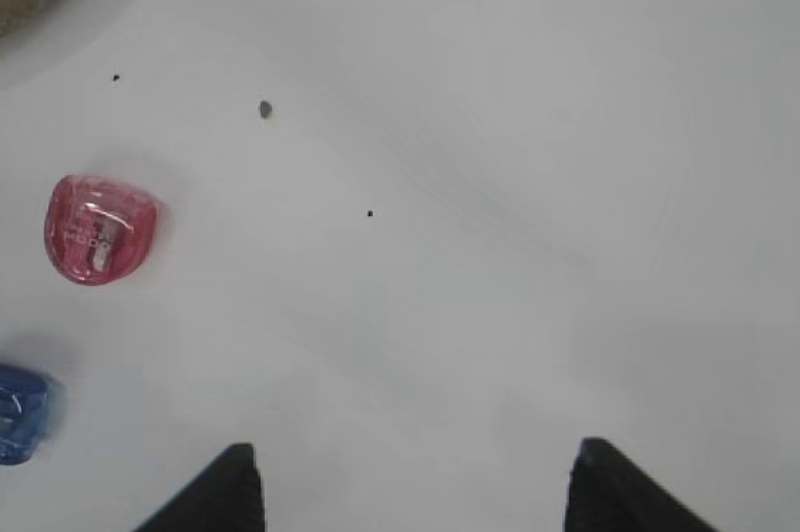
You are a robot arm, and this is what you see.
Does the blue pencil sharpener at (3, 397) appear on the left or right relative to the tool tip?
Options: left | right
left
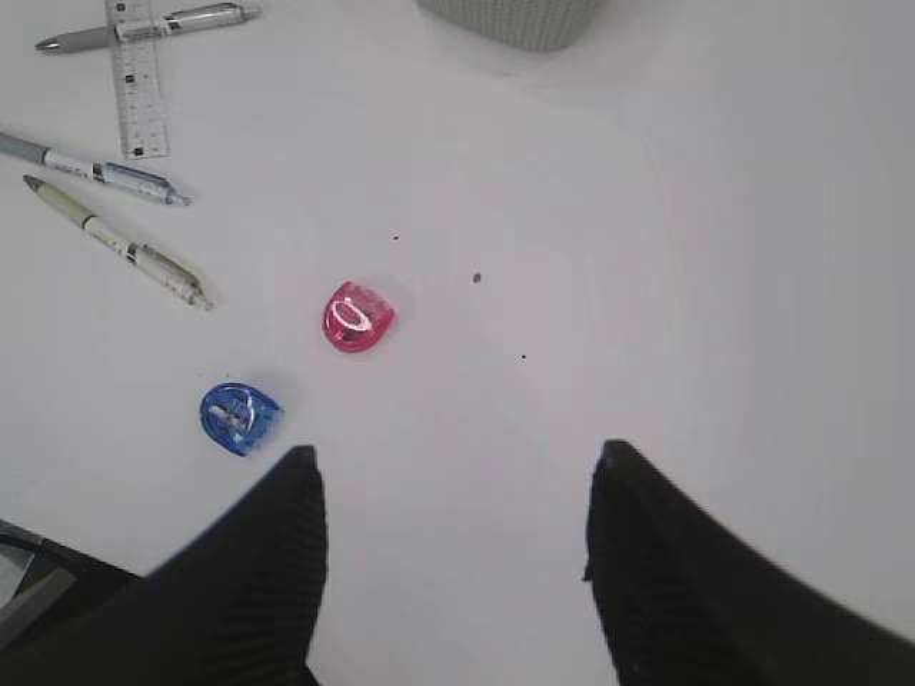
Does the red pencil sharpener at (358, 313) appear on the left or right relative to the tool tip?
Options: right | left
left
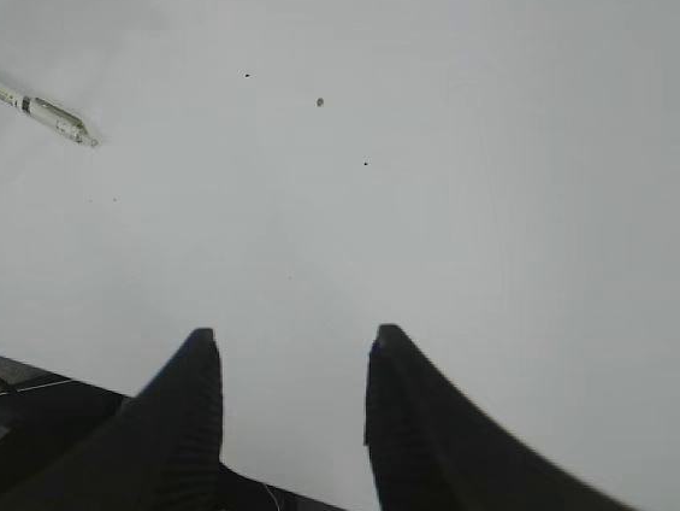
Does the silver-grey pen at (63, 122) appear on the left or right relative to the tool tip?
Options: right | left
left
